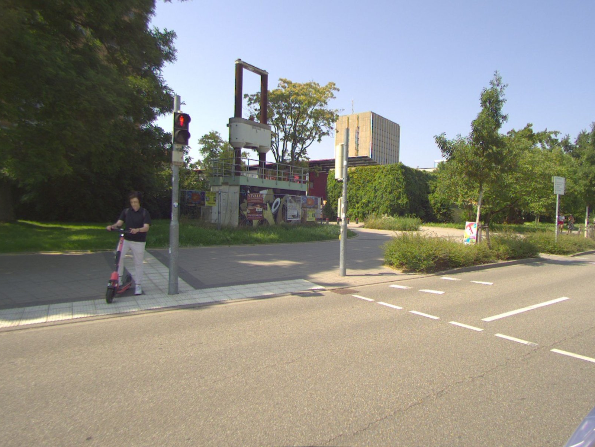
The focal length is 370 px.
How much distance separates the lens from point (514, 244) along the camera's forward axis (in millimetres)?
12727

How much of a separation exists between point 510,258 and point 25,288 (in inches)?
525

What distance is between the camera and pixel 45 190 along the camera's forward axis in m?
21.4

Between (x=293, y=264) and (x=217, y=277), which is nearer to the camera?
(x=217, y=277)

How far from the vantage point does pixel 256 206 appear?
17.3 metres

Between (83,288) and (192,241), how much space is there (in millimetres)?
6421

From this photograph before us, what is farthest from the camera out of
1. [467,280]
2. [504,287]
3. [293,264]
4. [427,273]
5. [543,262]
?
[543,262]

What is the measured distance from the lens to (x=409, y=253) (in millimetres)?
10268

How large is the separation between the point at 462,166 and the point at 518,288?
641cm

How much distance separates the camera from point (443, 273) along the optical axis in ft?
31.9

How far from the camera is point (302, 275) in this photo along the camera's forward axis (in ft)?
29.1

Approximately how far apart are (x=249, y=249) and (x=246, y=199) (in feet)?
18.6

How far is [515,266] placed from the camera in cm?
1109

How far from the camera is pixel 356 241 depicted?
52.6 feet

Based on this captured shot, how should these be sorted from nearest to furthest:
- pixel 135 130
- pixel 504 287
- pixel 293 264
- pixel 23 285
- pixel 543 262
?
1. pixel 23 285
2. pixel 504 287
3. pixel 293 264
4. pixel 543 262
5. pixel 135 130

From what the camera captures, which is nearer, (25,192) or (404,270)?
(404,270)

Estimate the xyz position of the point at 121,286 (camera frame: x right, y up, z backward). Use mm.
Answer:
(-3058, -1052, -6559)

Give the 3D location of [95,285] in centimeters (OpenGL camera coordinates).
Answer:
(-387, -114, -726)

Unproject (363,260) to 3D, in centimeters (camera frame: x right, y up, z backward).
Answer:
(205, -109, -1128)

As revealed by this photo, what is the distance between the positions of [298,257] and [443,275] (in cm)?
422

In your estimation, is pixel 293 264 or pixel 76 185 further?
pixel 76 185

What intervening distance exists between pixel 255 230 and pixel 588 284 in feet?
37.9

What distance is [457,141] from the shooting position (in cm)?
1264
